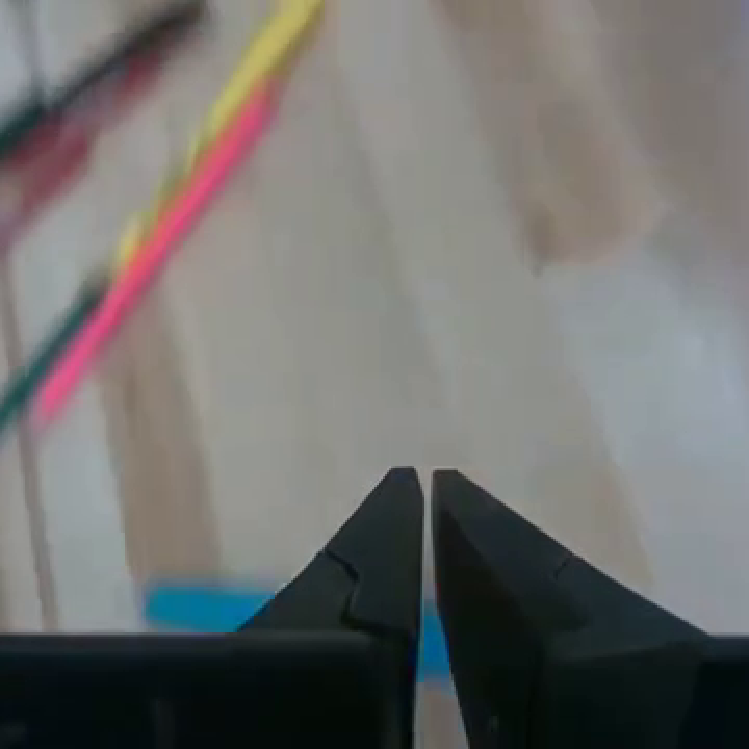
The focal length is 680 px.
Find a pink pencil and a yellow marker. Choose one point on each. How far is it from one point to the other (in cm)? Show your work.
Pink pencil: pixel (229, 152), depth ≈ 27.3 cm
Yellow marker: pixel (271, 48), depth ≈ 27.0 cm
Gap in the image plane ≈ 4.4 cm
Depth gap = 27.3 − 27.0 = 0.3 cm
Distance = √(gap in the image plane² + depth gap²) = √(4.4² + 0.3²) = 4.4 cm
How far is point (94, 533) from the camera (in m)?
0.264
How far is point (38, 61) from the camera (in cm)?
32.1
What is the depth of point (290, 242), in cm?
26.1
